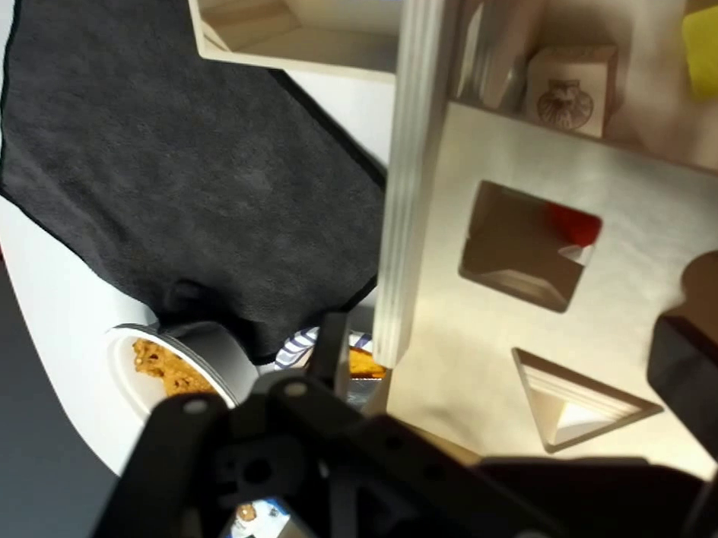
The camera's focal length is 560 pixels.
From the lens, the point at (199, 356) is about 426 mm away.
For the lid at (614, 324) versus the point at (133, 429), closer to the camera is the lid at (614, 324).
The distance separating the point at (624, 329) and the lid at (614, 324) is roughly 3 mm.
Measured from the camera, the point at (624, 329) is 157 mm away.
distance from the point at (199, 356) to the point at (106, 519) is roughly 354 mm
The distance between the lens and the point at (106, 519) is 84 mm.
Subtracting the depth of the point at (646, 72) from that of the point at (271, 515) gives 373 mm.
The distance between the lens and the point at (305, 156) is 345 mm.
